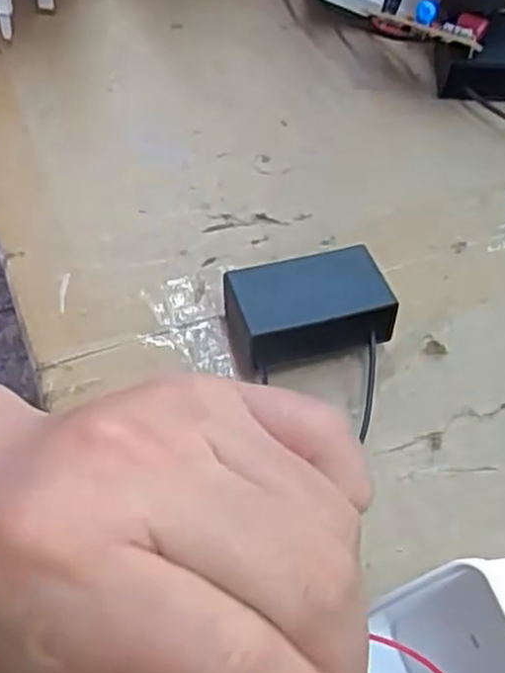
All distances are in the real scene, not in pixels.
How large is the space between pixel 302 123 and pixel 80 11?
0.357ft

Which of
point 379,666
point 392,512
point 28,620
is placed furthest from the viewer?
point 392,512

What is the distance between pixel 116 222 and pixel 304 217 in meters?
0.07

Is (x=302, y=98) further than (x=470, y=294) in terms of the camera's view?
Yes

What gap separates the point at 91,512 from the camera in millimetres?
116

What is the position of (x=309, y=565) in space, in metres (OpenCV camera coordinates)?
(0.010, 0.040, 0.119)

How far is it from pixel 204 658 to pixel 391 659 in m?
0.10

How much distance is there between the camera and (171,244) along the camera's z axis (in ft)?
0.85

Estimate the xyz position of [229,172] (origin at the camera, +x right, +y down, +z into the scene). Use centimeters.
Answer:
(-0.8, -5.8, 27.7)

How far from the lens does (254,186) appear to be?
10.74 inches

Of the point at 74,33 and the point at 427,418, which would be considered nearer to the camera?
the point at 427,418

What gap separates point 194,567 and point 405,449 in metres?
0.12

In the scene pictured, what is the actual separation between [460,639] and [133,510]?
0.10 m

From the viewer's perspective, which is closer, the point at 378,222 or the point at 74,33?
the point at 378,222

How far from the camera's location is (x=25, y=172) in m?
0.28

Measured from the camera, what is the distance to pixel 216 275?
9.99 inches

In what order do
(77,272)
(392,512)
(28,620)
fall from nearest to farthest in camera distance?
(28,620) < (392,512) < (77,272)

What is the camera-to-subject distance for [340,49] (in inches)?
12.44

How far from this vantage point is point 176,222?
0.863 feet

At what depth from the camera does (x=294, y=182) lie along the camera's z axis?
0.28 m

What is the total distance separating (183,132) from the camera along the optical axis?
0.29 meters

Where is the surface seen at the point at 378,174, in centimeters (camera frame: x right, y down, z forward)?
(4.7, -5.7, 28.0)

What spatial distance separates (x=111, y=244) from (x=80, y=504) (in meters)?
0.15
